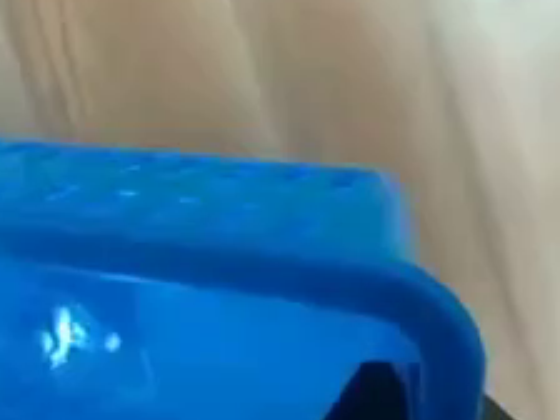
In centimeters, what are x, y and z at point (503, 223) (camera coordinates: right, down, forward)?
(4.5, 0.3, 16.0)

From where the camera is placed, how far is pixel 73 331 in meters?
0.168

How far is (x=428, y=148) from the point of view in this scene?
15.9 centimetres

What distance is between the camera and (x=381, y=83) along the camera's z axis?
0.519 feet

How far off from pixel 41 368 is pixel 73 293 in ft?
0.062

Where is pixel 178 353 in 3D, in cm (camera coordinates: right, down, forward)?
(-2.0, 2.9, 16.5)

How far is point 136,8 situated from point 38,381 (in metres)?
0.080

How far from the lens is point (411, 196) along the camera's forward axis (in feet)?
0.526

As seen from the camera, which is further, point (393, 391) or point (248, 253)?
point (393, 391)

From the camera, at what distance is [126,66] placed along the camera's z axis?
0.162m

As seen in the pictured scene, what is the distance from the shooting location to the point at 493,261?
0.529ft

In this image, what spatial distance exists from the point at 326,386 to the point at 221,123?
0.184 feet

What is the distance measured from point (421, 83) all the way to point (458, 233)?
0.031 meters

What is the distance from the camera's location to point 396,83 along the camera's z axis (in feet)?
0.518

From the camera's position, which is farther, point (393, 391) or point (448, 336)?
point (393, 391)

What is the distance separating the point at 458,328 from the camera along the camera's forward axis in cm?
6.9

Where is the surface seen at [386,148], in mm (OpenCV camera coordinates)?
(21, -12, 160)

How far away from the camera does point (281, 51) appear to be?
0.159 metres

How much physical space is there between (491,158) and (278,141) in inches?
1.65

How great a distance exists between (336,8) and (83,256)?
9.8 cm
